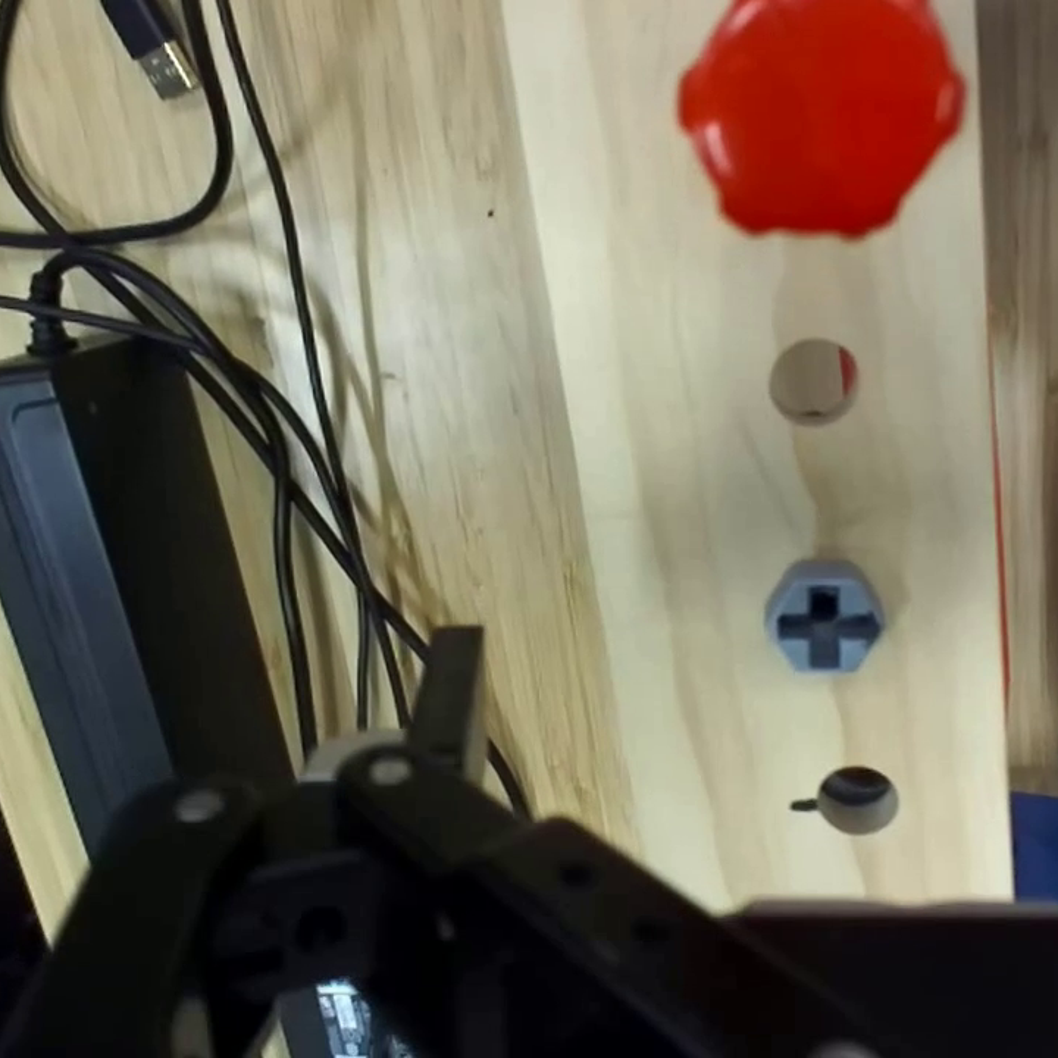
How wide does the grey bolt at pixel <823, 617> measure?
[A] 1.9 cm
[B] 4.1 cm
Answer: A
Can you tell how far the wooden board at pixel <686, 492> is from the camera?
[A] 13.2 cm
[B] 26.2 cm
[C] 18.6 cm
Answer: C
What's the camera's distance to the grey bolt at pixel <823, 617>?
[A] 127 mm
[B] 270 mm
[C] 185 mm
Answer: C
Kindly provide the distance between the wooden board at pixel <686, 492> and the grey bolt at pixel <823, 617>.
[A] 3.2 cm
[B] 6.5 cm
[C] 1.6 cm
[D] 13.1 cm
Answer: A
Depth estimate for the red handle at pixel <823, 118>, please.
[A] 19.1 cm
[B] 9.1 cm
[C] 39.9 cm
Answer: B
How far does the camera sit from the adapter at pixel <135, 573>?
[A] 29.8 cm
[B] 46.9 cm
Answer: A
